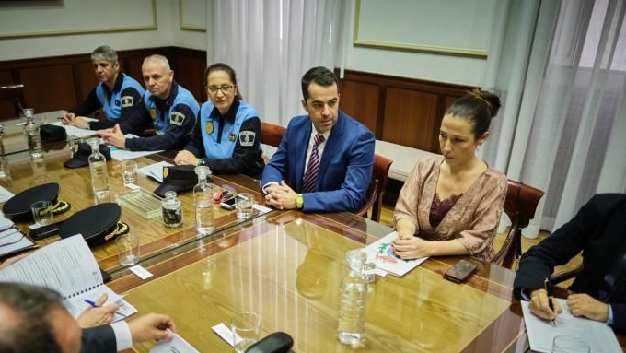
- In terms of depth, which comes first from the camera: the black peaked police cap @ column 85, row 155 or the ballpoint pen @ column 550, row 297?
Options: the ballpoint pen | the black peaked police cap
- the ballpoint pen
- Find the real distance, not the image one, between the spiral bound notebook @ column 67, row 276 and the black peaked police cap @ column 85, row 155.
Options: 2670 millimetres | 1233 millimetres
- 1233 millimetres
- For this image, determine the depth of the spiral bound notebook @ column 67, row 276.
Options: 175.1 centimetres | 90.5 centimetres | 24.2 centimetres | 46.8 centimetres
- 175.1 centimetres
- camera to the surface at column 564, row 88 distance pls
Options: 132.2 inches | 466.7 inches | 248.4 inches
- 132.2 inches
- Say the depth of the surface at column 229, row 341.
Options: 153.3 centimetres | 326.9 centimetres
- 153.3 centimetres
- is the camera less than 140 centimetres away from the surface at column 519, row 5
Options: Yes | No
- No
